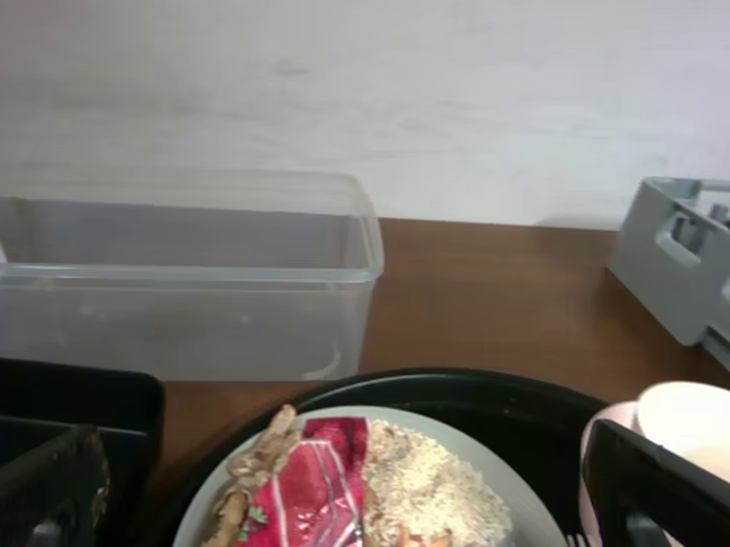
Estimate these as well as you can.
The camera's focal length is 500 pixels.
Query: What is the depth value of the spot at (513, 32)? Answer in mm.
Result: 526
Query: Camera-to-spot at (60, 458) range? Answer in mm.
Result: 79
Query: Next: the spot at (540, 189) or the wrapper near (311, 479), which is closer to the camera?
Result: wrapper near (311, 479)
